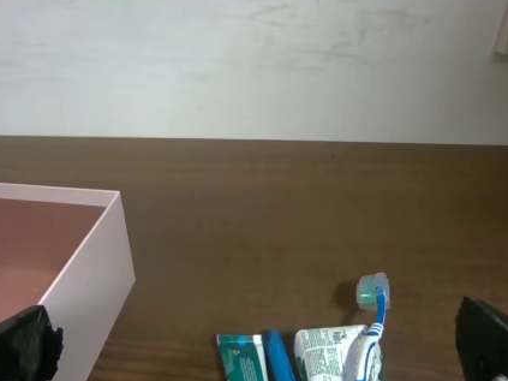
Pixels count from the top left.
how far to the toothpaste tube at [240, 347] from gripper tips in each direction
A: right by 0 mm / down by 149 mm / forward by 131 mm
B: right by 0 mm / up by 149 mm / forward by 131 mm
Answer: A
